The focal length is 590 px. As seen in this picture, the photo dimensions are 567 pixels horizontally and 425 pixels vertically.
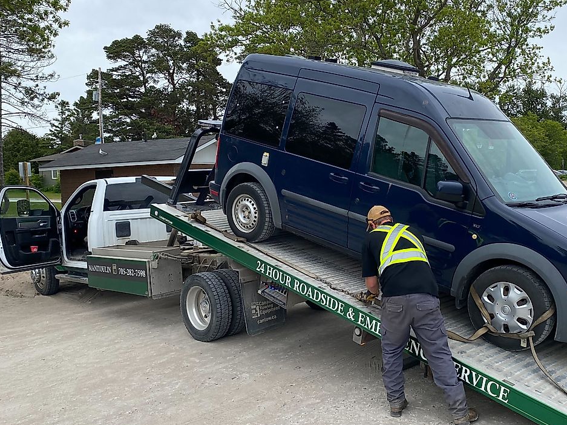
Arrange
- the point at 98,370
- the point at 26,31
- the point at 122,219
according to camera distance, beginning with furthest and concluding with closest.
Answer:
1. the point at 26,31
2. the point at 122,219
3. the point at 98,370

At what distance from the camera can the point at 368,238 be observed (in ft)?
15.2

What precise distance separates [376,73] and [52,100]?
26487 mm

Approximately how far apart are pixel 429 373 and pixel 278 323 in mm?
2449

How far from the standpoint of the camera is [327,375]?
5.72 m

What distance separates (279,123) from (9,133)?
5915 centimetres

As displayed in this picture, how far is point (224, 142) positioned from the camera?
268 inches

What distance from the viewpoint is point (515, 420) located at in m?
4.49

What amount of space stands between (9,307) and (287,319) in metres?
4.69

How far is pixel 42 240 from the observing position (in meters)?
9.57

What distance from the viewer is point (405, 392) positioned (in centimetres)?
522

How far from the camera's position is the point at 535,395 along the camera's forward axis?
13.2 ft

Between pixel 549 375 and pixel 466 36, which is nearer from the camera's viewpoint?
pixel 549 375

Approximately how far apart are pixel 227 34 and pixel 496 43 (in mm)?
9270

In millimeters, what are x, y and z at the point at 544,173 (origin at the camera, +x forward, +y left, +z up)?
(5365, -2435, 363)

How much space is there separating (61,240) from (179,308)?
2290mm

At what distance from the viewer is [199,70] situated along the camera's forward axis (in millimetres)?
55859

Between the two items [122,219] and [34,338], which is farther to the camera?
[122,219]

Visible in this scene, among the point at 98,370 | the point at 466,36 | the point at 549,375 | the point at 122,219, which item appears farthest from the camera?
the point at 466,36

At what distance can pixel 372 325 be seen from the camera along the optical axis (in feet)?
16.2

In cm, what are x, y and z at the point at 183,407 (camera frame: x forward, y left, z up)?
(512, 85, -166)

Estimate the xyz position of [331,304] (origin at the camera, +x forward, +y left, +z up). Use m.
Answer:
(5.34, -0.43, -0.84)

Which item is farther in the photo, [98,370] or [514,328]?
[98,370]
